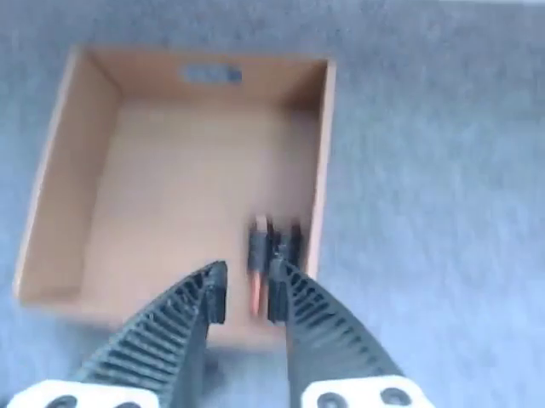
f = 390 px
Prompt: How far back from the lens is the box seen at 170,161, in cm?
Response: 32.0 cm

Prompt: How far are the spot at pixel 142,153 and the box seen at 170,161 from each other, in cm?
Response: 2.5 cm

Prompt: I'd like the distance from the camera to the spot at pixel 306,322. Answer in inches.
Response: 3.7 in

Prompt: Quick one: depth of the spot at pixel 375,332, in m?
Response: 0.282 m

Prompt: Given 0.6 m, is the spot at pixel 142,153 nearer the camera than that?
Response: yes

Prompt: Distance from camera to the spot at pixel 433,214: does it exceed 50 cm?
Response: no

